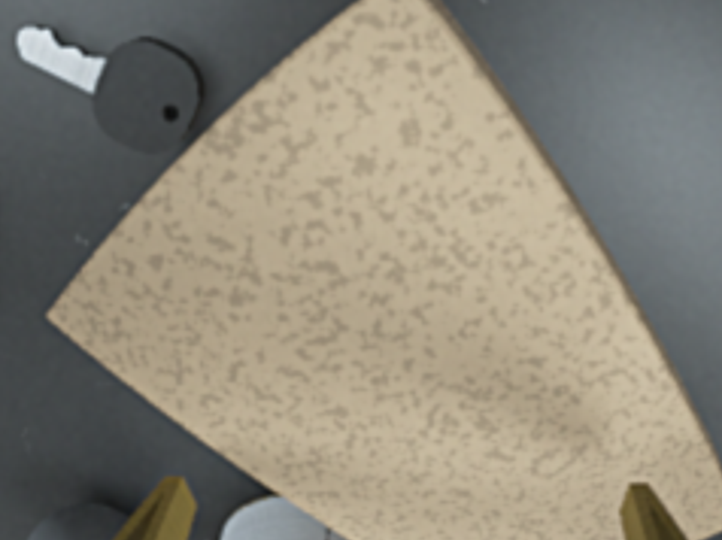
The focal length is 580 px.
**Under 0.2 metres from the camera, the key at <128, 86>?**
yes

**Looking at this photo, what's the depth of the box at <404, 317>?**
About 0.100 metres from the camera.

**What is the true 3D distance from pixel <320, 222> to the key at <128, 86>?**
Close to 0.056 metres.

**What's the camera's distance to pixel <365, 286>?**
Maybe 0.097 metres.

